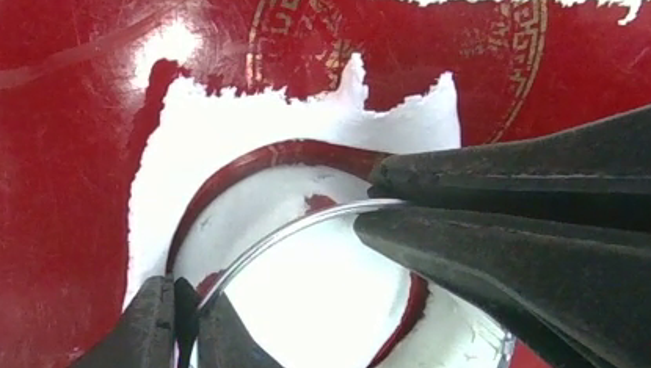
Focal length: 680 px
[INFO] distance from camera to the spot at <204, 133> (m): 0.14
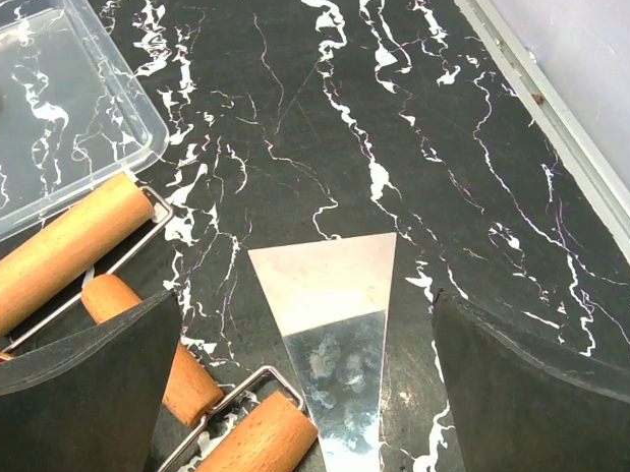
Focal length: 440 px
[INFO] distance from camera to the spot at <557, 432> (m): 0.07
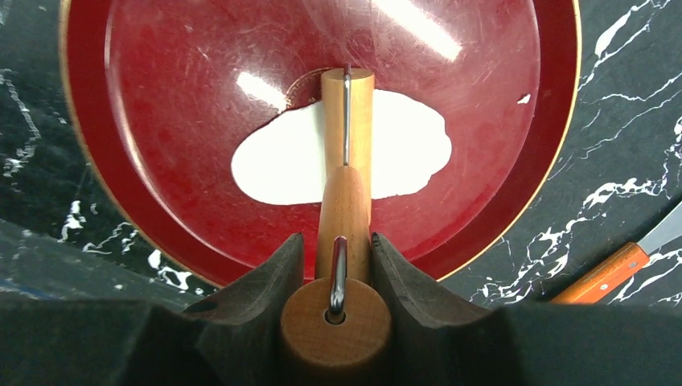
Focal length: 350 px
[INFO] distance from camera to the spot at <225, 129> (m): 0.23
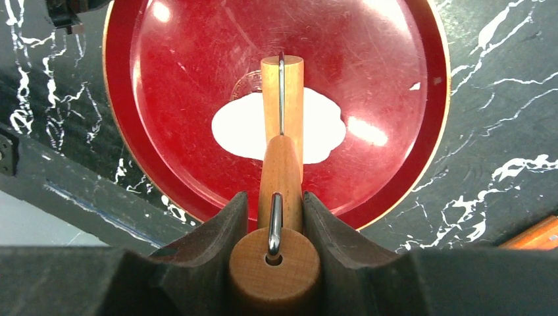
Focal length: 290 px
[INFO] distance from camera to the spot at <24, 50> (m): 0.30
